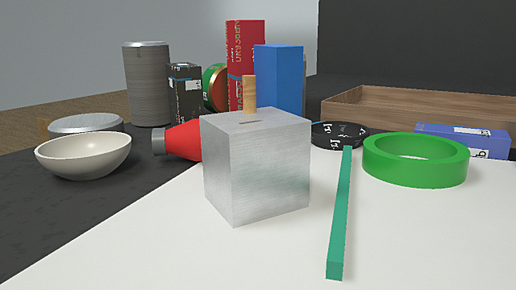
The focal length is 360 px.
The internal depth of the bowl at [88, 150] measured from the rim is 3 cm.
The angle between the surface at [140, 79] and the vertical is 0 degrees.
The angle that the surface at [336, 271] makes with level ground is 90 degrees.
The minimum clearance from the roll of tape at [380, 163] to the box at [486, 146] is 2 cm.
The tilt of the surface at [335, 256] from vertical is 90 degrees.
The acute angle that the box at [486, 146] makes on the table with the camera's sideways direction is 27 degrees.
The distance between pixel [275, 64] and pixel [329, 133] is 11 cm.
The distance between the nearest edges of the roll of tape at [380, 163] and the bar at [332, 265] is 1 cm.
